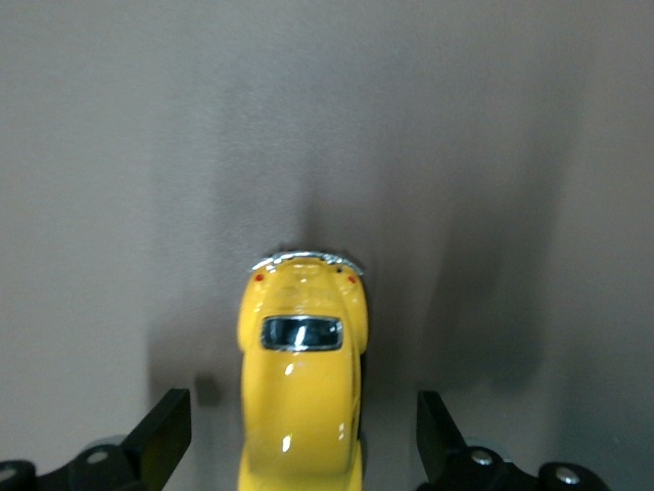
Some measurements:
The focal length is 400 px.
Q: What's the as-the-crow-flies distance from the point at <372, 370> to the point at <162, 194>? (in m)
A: About 0.094 m.
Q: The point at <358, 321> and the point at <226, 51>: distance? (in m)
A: About 0.094 m.
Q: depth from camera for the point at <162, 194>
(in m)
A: About 0.129 m.
